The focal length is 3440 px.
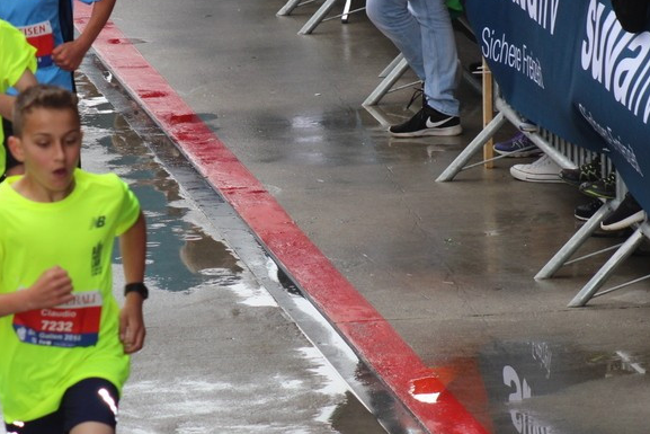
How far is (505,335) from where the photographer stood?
15339 millimetres

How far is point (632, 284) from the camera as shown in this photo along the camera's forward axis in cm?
1654

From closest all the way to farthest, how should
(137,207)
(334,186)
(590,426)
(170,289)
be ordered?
(137,207)
(590,426)
(170,289)
(334,186)

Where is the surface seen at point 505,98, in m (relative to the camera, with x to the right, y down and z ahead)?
(0.98, -0.64, 18.75)

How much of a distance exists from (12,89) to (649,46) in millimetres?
3210

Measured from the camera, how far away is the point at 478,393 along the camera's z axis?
557 inches

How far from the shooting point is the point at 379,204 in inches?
741

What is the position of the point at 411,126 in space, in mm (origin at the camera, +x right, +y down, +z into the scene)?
(532, -552, 21133)

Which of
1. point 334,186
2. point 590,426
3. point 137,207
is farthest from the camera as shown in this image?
point 334,186

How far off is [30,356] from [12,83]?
8.18 ft

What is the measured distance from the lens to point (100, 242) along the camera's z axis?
1038 centimetres

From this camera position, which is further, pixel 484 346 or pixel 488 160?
pixel 488 160

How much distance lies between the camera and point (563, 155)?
57.4ft

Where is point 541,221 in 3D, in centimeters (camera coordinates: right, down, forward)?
(115, 2, 1828)

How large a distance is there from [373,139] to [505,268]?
4255 mm

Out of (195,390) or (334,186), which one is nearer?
(195,390)

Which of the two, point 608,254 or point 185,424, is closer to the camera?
point 185,424

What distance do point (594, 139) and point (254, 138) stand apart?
5.19 metres

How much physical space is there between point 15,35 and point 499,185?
7.10m

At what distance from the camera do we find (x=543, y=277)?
54.8ft

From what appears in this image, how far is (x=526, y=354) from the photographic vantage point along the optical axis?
14.9m

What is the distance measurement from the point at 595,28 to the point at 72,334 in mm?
5957

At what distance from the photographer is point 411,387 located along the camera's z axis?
14.3 meters
